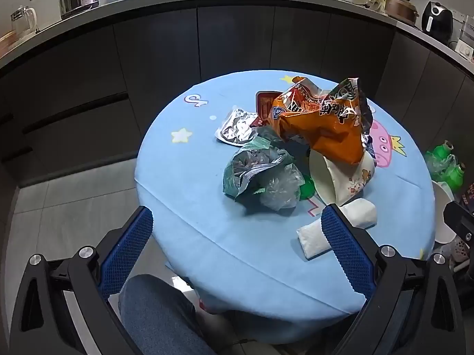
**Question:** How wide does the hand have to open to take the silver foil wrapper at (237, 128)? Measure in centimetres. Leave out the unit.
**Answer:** 6.0

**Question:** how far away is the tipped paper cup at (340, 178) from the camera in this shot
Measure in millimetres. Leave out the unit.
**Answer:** 245

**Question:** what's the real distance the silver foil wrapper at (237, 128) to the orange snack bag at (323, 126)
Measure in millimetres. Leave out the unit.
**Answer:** 157

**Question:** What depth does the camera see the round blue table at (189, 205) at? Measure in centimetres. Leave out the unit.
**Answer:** 25.4

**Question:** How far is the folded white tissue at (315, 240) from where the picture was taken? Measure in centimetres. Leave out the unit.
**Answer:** 20.7

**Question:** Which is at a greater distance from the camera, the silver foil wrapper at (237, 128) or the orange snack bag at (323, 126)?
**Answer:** silver foil wrapper

